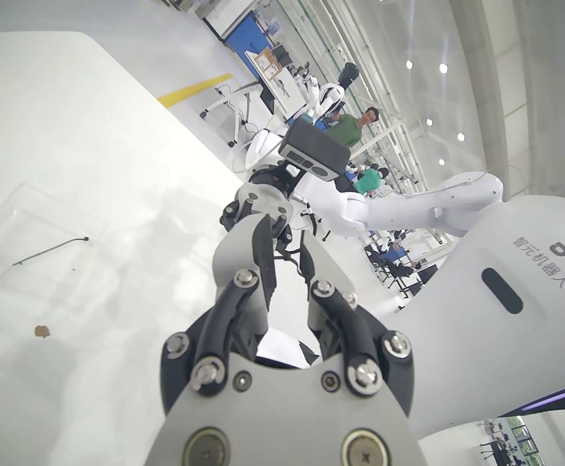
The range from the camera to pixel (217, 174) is 0.611 meters.
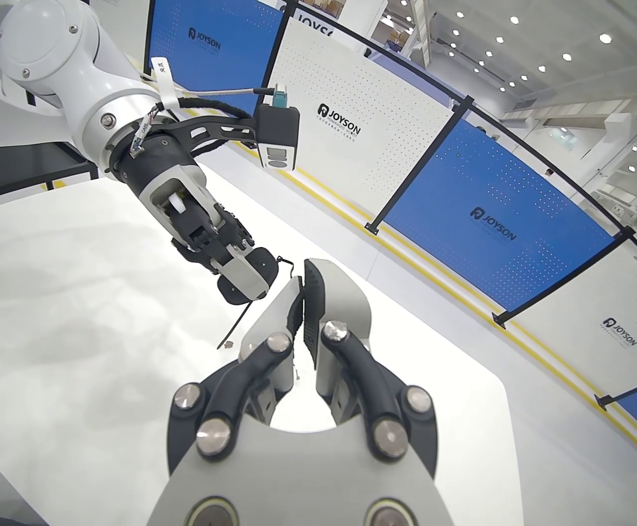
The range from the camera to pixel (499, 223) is 1.736 meters.
